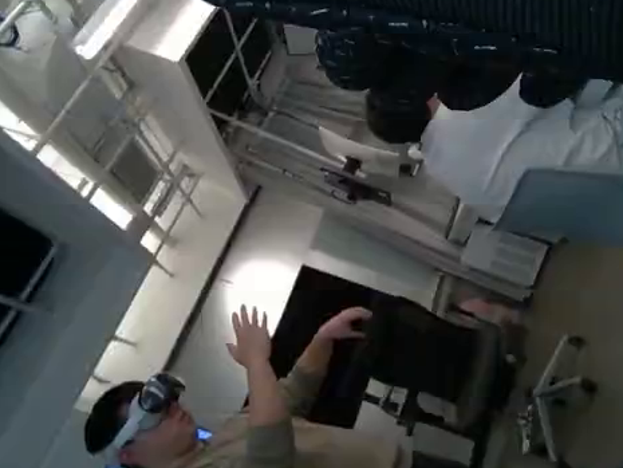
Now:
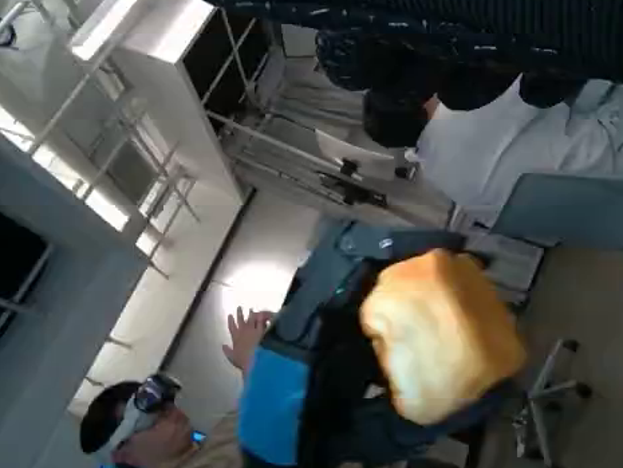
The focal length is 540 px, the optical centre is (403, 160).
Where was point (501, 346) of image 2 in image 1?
moved
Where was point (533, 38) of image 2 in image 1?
on the gripper
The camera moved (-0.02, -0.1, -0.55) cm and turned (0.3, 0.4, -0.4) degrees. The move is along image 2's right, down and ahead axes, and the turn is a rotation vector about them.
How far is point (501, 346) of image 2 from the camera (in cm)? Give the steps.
Same point in image 1: it moved, so can't triangulate
Depth by eye ≈ 15.5 cm
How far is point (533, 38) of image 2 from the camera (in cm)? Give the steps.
Same point in image 1: it moves with the camera, so can't triangulate
Depth by eye ≈ 8.3 cm
